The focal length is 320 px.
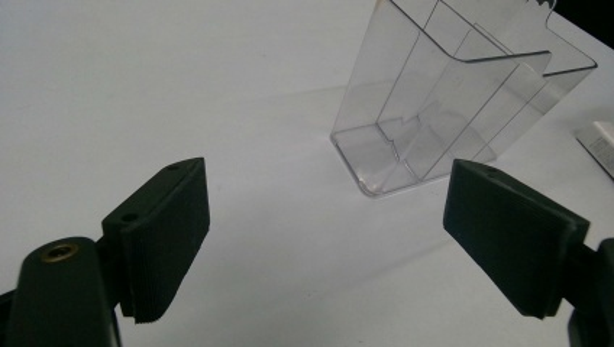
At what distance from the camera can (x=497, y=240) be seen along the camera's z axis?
0.083 m

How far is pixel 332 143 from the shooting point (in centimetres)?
22.5

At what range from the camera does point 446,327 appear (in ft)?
0.534

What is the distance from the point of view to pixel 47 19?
24.8 centimetres

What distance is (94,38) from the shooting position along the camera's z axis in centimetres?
24.6

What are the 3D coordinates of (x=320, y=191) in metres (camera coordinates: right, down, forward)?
(0.009, 0.011, 0.199)

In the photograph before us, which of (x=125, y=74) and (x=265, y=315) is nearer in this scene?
(x=265, y=315)

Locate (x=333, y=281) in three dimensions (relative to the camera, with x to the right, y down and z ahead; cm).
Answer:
(1.4, 5.7, 16.6)

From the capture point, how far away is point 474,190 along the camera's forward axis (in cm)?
9.0

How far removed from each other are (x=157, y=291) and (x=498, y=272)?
8.6 cm

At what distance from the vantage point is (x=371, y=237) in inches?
7.32

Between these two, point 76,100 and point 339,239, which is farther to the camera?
point 76,100

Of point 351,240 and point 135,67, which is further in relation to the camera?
point 135,67

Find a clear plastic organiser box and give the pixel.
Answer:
(448,93)

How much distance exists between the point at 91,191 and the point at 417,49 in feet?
0.595

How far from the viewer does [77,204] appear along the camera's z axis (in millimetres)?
165

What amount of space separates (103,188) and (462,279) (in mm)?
210

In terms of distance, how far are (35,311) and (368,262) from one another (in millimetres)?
151
